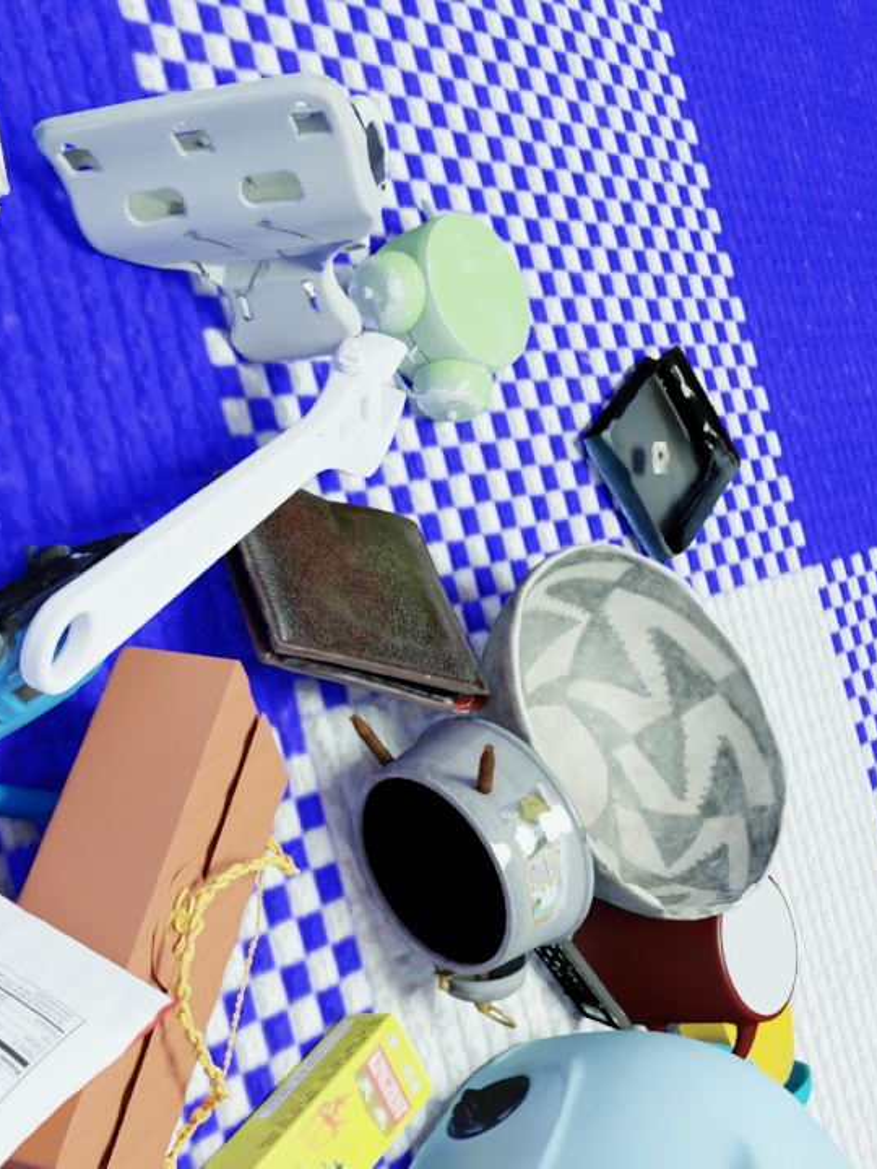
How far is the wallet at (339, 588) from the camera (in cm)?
62.3
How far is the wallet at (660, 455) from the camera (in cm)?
86.5
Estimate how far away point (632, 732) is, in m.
0.654
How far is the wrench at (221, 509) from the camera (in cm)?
55.3
